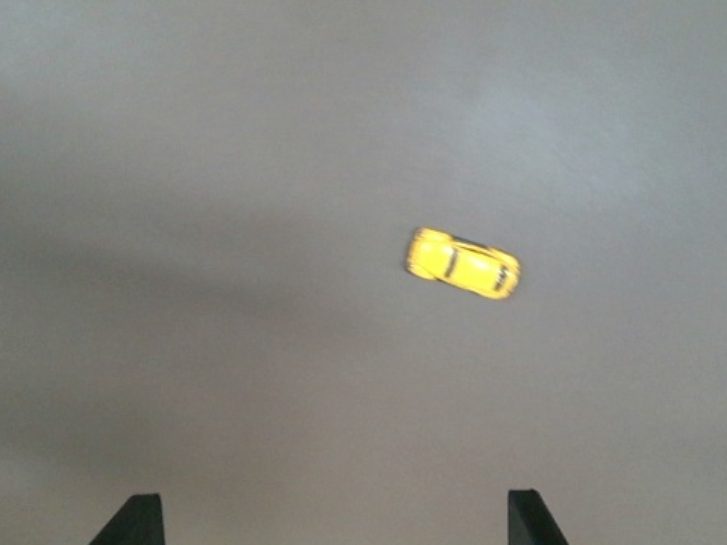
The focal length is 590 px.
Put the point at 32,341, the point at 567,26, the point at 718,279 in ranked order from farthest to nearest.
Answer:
the point at 32,341 > the point at 718,279 > the point at 567,26

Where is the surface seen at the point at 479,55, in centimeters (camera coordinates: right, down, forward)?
(10.7, -20.0, 54.0)

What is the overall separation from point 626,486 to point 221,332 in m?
0.458

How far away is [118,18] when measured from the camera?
54.8 cm

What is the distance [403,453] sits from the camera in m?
0.616

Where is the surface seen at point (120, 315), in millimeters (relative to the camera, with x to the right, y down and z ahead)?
(-248, 44, 601)

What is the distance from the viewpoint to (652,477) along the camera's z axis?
23.97 inches

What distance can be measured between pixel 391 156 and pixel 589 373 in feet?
0.976

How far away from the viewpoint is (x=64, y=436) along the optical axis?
627 millimetres

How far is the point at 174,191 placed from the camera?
1.887ft

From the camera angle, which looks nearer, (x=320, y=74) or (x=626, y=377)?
(x=320, y=74)

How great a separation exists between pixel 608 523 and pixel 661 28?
504 mm

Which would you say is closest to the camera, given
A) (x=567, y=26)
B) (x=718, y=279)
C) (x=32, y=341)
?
(x=567, y=26)

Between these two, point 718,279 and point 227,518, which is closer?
point 718,279

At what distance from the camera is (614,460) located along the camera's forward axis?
60.7 centimetres

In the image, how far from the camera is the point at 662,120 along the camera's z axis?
1.780ft

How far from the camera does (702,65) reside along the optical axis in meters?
0.532

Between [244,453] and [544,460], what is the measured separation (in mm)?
319

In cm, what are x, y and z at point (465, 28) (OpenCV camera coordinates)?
(9.3, -22.3, 53.6)

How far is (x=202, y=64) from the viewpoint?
0.552m

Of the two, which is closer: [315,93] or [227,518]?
[315,93]

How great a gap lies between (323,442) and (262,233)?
9.00 inches

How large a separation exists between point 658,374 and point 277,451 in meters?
0.403
